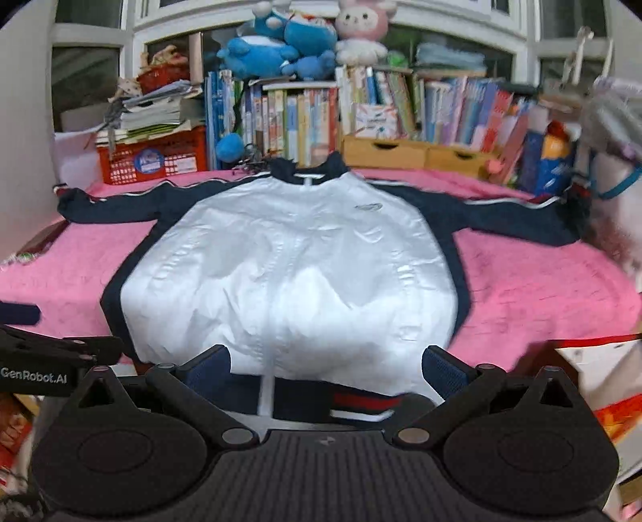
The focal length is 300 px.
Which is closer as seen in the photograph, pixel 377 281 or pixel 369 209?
pixel 377 281

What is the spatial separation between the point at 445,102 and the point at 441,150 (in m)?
0.144

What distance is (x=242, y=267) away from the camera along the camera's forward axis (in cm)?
31.3

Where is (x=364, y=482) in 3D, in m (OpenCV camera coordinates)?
(0.006, 0.036, 0.044)

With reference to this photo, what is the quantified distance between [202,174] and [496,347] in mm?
760

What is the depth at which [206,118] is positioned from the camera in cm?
68.5

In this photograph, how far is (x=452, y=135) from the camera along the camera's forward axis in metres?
0.758

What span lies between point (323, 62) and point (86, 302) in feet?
2.528

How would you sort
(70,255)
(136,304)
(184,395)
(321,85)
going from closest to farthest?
(184,395), (136,304), (70,255), (321,85)

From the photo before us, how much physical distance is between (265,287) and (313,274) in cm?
5.1

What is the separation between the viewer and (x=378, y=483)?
0.044m

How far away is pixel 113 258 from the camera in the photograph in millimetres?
358

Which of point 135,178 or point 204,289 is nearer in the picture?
point 204,289

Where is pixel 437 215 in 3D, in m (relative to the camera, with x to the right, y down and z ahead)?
(0.176, -0.099, 0.458)

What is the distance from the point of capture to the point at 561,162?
0.495 m

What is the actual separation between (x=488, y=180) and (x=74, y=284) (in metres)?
0.984

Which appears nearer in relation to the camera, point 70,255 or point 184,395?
point 184,395

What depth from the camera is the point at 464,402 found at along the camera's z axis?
0.070 m

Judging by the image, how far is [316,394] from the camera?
0.317 m

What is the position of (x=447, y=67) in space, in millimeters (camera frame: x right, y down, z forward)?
(349, -616, 679)

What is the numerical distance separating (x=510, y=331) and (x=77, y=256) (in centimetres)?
63.6

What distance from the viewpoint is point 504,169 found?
26.19 inches

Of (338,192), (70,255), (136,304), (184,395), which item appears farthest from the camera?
(338,192)
